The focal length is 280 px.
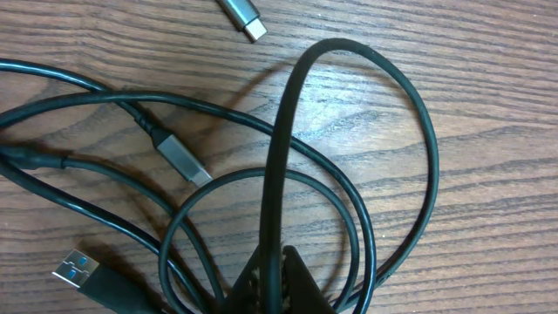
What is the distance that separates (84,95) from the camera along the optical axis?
12.0 centimetres

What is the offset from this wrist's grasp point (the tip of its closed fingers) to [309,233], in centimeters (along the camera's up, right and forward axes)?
(-0.5, 1.6, 5.0)

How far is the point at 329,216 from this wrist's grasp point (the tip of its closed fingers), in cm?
5.6

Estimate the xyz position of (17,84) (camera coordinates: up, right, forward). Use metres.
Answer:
(0.031, -0.113, 0.121)

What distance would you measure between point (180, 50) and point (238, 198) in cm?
7.3

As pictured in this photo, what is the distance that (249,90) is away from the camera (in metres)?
0.13

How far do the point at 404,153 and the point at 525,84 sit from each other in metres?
0.07

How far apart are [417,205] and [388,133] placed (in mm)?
43

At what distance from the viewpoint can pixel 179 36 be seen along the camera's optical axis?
0.12 m

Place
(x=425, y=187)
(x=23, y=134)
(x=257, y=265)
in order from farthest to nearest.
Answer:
(x=425, y=187), (x=23, y=134), (x=257, y=265)

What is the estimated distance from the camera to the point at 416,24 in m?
0.14

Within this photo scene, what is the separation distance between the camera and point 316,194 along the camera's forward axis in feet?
0.47

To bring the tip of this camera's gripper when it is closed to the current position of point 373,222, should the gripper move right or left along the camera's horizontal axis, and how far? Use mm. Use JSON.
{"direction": "right", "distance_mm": 50}

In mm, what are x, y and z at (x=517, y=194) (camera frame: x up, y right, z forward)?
(-21, 132, 156)

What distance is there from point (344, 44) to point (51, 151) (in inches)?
5.52

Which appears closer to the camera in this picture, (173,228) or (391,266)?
(173,228)

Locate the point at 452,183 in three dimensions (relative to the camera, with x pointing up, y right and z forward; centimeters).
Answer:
(-1.4, 9.2, 15.1)

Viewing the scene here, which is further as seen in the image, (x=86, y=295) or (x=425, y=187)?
(x=425, y=187)

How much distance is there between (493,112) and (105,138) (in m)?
0.19

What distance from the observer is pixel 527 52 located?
0.476 feet

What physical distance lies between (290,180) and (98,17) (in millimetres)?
112

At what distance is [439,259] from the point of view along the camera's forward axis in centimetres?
15.6

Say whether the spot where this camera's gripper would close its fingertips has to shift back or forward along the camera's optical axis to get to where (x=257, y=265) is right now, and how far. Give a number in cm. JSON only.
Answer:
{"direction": "back", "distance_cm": 2.1}

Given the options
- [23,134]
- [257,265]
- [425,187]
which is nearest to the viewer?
[257,265]

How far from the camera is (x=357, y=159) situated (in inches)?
5.61

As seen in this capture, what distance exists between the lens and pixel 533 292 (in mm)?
166

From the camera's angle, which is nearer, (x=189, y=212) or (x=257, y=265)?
(x=257, y=265)
